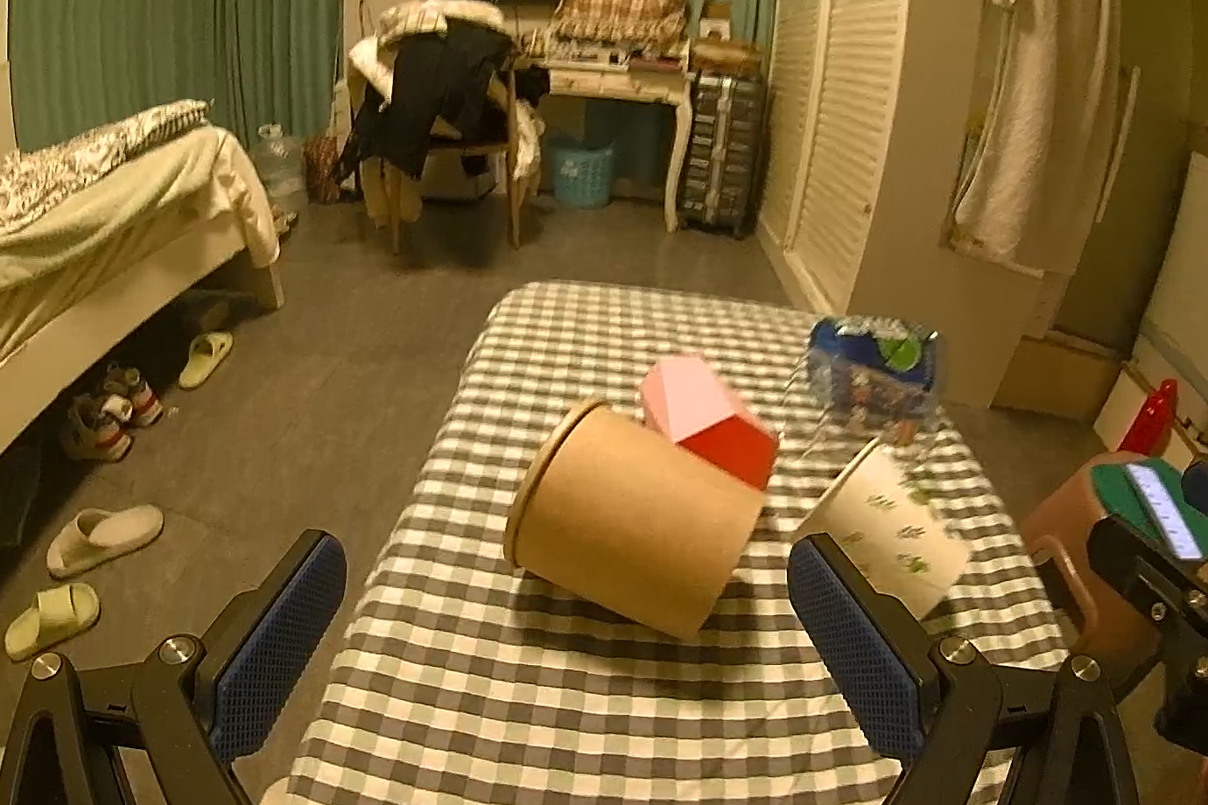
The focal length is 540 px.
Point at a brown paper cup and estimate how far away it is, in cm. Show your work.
Pixel: (617, 516)
Edges: (529, 469), (732, 571)
Apparent span = √((732 − 529)² + (571 − 469)²) = 227 px
Real span ≈ 8.7 cm
Distance = focal length × real span ÷ apparent span = 540 × 8.7 ÷ 227 = 20.7 cm
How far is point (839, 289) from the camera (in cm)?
131.5
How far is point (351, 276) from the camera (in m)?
1.741
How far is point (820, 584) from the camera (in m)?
0.092
